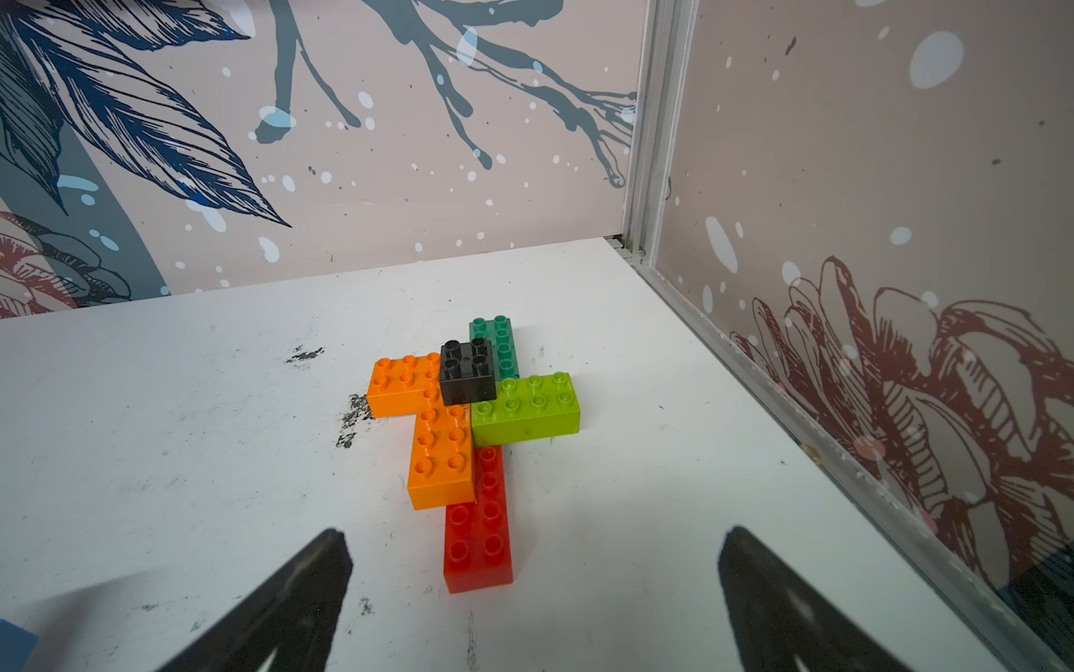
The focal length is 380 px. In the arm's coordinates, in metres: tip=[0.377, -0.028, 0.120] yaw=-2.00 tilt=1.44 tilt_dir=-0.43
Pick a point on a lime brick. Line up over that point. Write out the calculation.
Lime brick: pixel (527, 410)
Going straight down, the gripper lands: below the image
Gap right in the image ≈ -0.006 m
Gap up in the image ≈ 0.110 m
Image right, in the arm's axes = (cos(yaw), sin(yaw)) = (cos(-2.00), sin(-2.00)) = (-0.416, -0.909)
Image up, in the arm's axes = (-sin(yaw), cos(yaw)) = (0.909, -0.416)
Move = gap right · image right + gap up · image up = -0.006 · (-0.416, -0.909) + 0.110 · (0.909, -0.416) = (0.102, -0.040) m
New position = tip + move = (0.377, -0.028) + (0.102, -0.040) = (0.479, -0.068) m
Length of the move = √(0.102² + (-0.040)²) = 0.110 m
Lined up before moving (within 0.02 m)? 0.110 ≥ 0.02, so no
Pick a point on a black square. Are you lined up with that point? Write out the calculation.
Black square: pixel (465, 373)
Going straight down, the gripper lands: below the image
Gap right in the image ≈ -0.043 m
Gap up in the image ≈ 0.121 m
Image right, in the arm's axes = (cos(yaw), sin(yaw)) = (cos(-2.00), sin(-2.00)) = (-0.416, -0.909)
Image up, in the arm's axes = (-sin(yaw), cos(yaw)) = (0.909, -0.416)
Move = gap right · image right + gap up · image up = -0.043 · (-0.416, -0.909) + 0.121 · (0.909, -0.416) = (0.128, -0.011) m
New position = tip + move = (0.377, -0.028) + (0.128, -0.011) = (0.505, -0.039) m
Length of the move = √(0.128² + (-0.011)²) = 0.128 m
Lined up (within 0.02 m)? 0.128 ≥ 0.02, so no
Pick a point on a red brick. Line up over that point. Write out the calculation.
Red brick: pixel (476, 536)
Going straight down, the gripper lands: below the image
Gap right in the image ≈ -0.031 m
Gap up in the image ≈ 0.051 m
Image right, in the arm's axes = (cos(yaw), sin(yaw)) = (cos(-2.00), sin(-2.00)) = (-0.416, -0.909)
Image up, in the arm's axes = (-sin(yaw), cos(yaw)) = (0.909, -0.416)
Move = gap right · image right + gap up · image up = -0.031 · (-0.416, -0.909) + 0.051 · (0.909, -0.416) = (0.059, 0.007) m
New position = tip + move = (0.377, -0.028) + (0.059, 0.007) = (0.436, -0.021) m
Length of the move = √(0.059² + 0.007²) = 0.059 m
Lined up before moving (within 0.02 m)? 0.059 ≥ 0.02, so no
